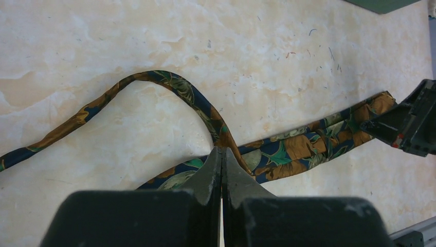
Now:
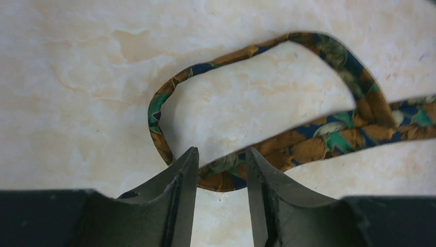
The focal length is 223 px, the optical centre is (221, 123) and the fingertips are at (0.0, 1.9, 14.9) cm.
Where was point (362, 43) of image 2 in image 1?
[256, 32]
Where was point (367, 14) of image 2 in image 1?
[253, 7]
